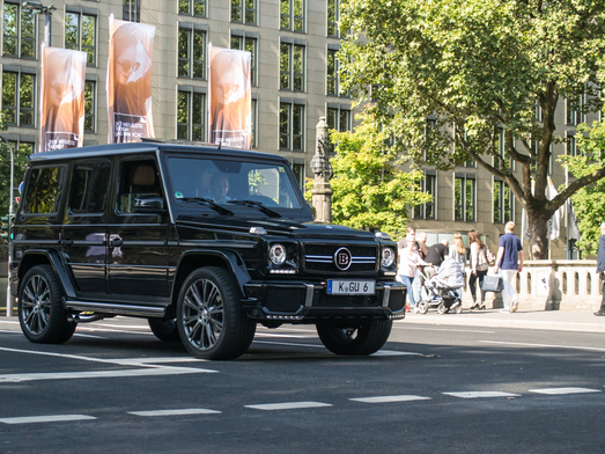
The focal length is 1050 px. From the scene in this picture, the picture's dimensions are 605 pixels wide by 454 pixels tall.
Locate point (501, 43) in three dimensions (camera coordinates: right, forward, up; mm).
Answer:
(5955, 31578, 5488)

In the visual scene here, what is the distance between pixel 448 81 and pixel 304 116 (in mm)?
29929

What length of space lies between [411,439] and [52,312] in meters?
6.92

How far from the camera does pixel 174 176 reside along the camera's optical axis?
10.7 metres

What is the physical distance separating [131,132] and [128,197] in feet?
76.8

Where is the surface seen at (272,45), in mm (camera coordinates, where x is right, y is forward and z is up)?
(-1717, 60087, 10332)

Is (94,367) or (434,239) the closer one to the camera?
(94,367)

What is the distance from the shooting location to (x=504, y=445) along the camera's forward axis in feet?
17.6

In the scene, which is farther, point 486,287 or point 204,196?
point 486,287

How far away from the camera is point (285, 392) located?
7.48 meters

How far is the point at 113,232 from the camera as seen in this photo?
11091 millimetres

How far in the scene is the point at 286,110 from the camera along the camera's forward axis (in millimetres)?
60727

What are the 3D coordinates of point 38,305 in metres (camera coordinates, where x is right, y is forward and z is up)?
(-2.99, 11.90, -0.89)

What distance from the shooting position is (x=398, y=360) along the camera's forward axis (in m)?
10.3

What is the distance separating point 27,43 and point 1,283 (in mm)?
12242

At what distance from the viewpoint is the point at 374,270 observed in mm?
10231

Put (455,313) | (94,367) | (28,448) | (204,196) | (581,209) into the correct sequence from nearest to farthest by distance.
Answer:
1. (28,448)
2. (94,367)
3. (204,196)
4. (455,313)
5. (581,209)

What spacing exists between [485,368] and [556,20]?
919 inches

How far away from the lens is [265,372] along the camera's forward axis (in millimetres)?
8872

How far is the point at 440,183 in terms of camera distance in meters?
67.2

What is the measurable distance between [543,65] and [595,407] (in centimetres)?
2567

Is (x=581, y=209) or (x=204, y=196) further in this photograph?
(x=581, y=209)

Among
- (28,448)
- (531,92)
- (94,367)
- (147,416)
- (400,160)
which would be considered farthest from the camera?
(400,160)
